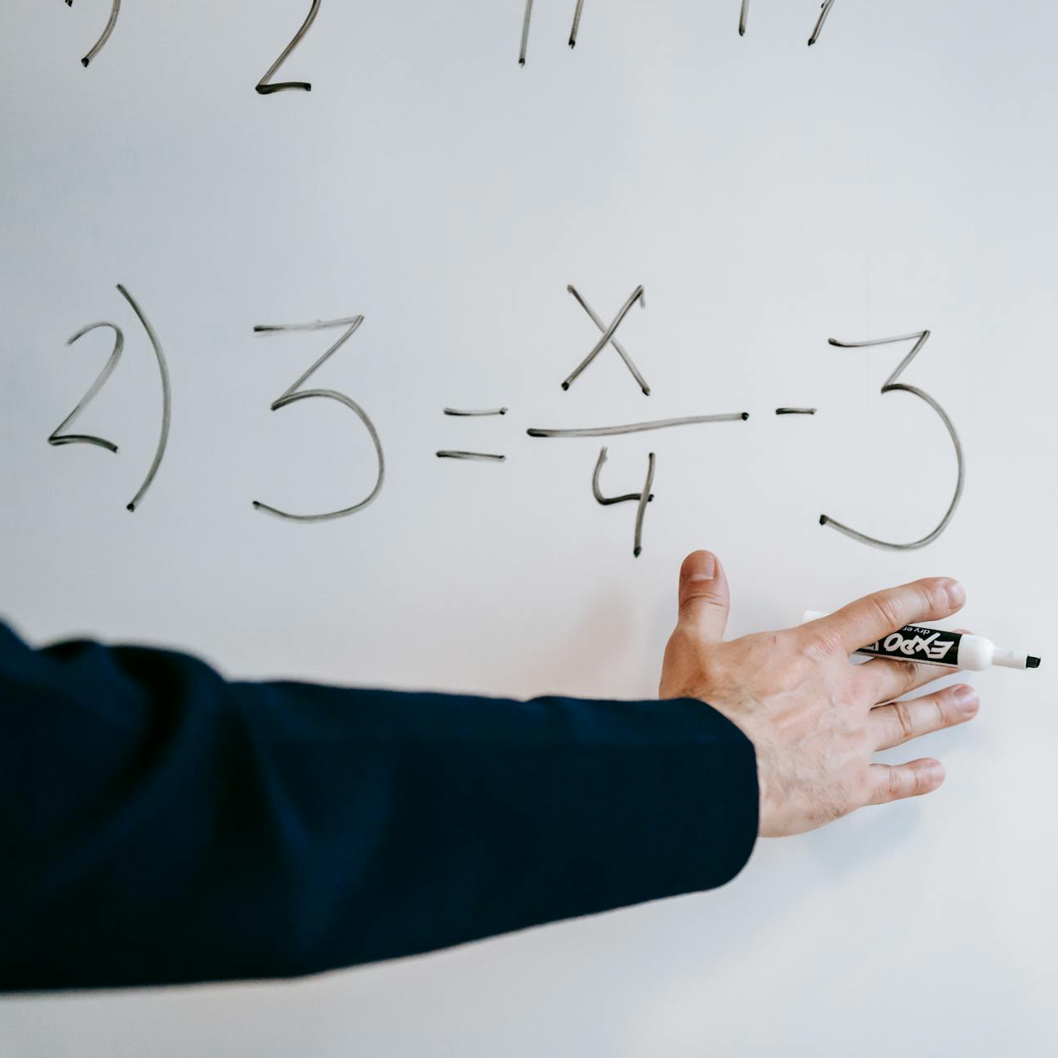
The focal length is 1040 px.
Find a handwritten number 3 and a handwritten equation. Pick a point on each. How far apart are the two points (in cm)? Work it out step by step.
Handwritten number 3: at (939, 410), depth ≈ 52.7 cm
Handwritten equation: at (499, 411), depth ≈ 54.4 cm
Offset across the image ≈ 22.6 cm
Depth offset = 54.4 − 52.7 = 1.7 cm
Straight-line distance = √(offset across the image² + depth offset²) = √(22.6² + 1.7²) = 22.7 cm
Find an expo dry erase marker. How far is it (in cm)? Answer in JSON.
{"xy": [939, 647], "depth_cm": 49.7}
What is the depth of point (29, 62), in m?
0.56
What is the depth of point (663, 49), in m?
0.54
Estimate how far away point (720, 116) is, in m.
0.54
